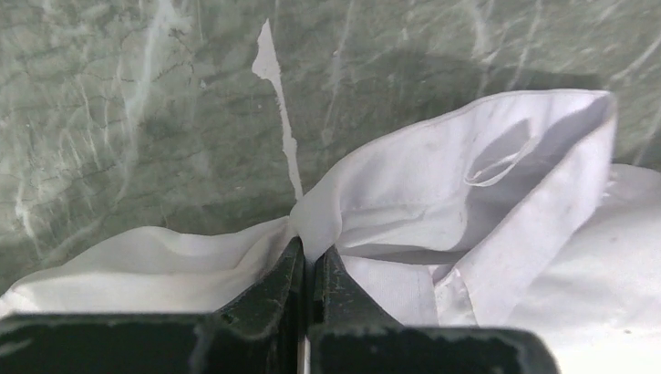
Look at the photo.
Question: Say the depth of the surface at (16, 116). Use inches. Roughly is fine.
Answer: Approx. 6 in.

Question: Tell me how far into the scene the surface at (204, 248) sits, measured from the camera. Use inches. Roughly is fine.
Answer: Approx. 7 in.

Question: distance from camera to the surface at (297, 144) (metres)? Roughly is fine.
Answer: Approx. 0.17 m.

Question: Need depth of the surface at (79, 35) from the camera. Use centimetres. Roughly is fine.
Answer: Approx. 14 cm.

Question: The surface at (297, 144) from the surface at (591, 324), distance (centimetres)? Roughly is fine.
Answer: Approx. 18 cm.

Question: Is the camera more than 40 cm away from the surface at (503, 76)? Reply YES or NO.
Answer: NO.

